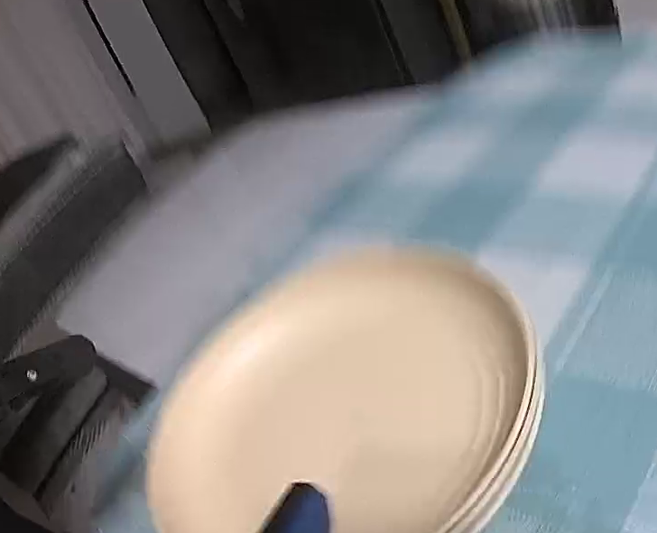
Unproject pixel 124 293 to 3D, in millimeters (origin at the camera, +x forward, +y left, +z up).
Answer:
(799, 312, -29)

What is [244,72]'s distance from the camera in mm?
2414

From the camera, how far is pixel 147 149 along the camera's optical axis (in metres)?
3.325

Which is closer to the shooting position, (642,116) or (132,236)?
(642,116)

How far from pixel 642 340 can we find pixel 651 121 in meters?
0.227

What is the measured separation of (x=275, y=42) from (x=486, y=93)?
184.6 cm

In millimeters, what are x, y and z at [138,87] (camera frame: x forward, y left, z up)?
(2949, 1145, 1029)

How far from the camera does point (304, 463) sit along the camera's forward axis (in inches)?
9.81

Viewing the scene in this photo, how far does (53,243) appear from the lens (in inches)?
56.54

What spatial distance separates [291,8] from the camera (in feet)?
6.447

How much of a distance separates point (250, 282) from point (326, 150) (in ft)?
1.460

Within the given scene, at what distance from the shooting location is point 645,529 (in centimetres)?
15.4

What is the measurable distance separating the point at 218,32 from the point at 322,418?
2.419 m

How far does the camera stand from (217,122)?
2.804 meters

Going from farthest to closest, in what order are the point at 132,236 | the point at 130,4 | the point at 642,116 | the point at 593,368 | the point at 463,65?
the point at 130,4 > the point at 463,65 > the point at 132,236 > the point at 642,116 > the point at 593,368

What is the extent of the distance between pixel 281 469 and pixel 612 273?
195 mm

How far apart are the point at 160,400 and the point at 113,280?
1.841 feet

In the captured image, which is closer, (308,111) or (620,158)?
(620,158)

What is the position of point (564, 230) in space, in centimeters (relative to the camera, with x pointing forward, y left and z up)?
(30.4, -13.7, 2.4)

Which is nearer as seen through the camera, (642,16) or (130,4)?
(642,16)

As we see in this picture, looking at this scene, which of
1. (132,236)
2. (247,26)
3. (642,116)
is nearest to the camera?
(642,116)

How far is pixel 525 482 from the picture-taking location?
0.195 meters

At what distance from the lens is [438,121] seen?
510mm
